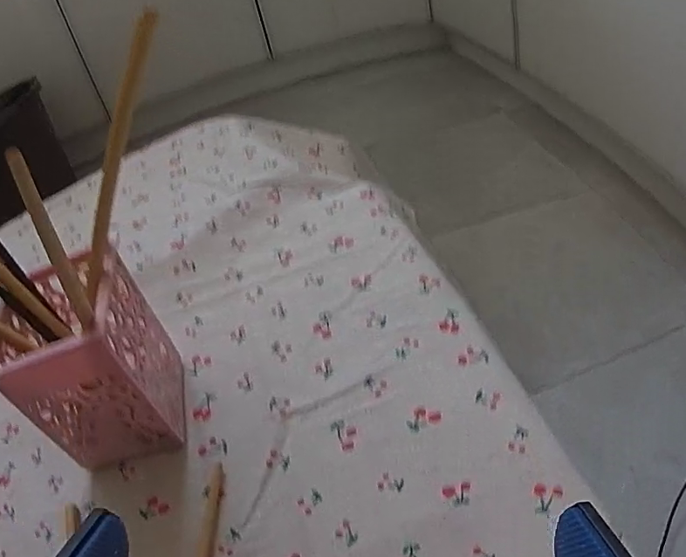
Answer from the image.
please estimate depth for point (x=502, y=327)
(Unit: m) Number only. 0.630
please estimate depth for point (x=506, y=466)
(Unit: m) Number only. 0.238
please estimate depth for point (x=394, y=130)
(Unit: m) Number only. 1.021
please estimate depth for point (x=338, y=309)
(Unit: m) Number only. 0.334
please estimate depth for point (x=570, y=117)
(Unit: m) Number only. 0.890
please estimate depth for point (x=133, y=436)
(Unit: m) Number only. 0.268
